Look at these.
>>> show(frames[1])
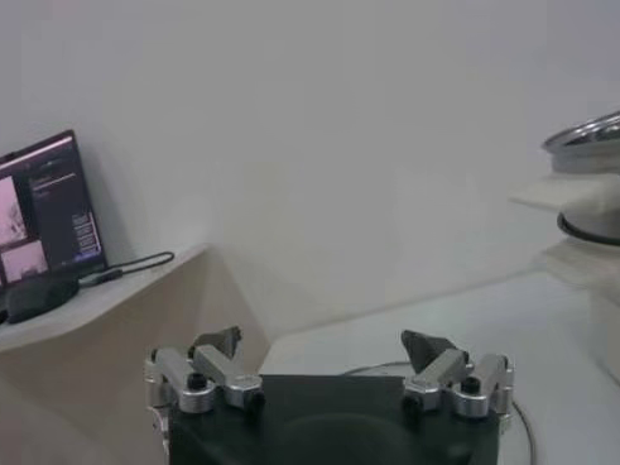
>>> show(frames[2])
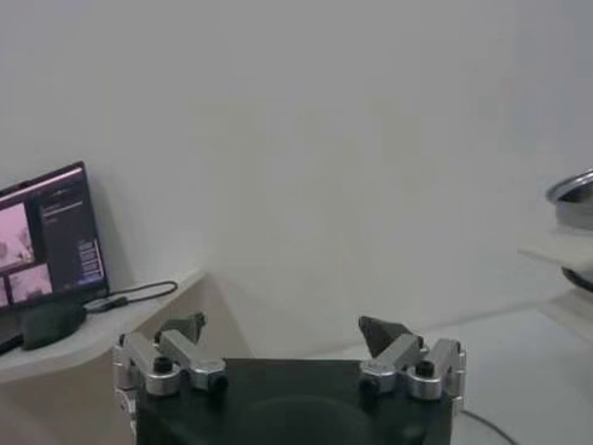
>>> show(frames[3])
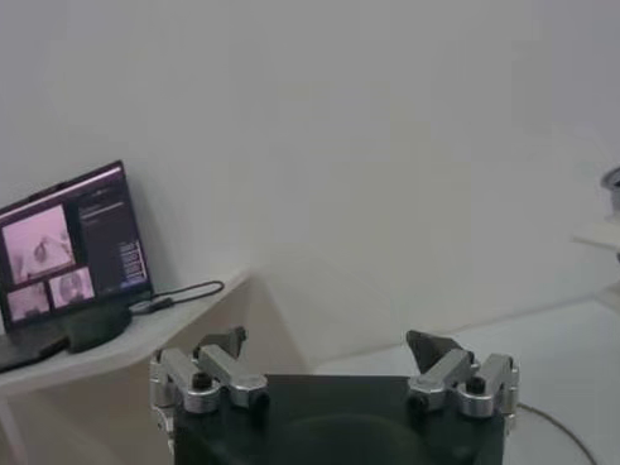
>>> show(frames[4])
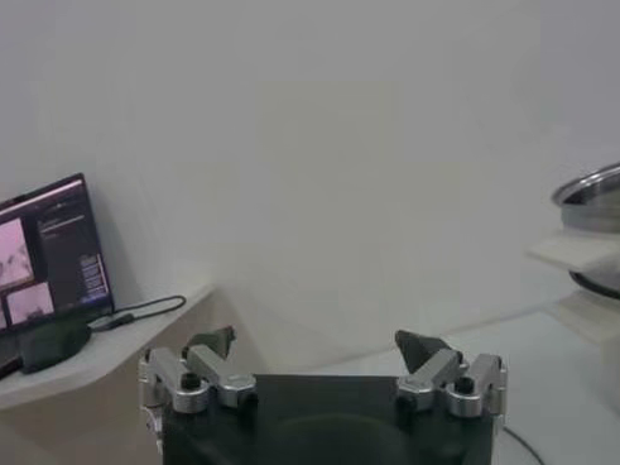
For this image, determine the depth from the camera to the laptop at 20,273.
75.0 centimetres
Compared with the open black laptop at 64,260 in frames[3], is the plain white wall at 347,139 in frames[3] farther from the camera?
no
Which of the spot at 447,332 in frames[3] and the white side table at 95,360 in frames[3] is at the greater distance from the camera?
the spot at 447,332 in frames[3]
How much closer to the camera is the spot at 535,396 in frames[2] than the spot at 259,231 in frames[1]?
25.3 centimetres
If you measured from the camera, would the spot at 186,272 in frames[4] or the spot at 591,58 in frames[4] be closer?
the spot at 591,58 in frames[4]
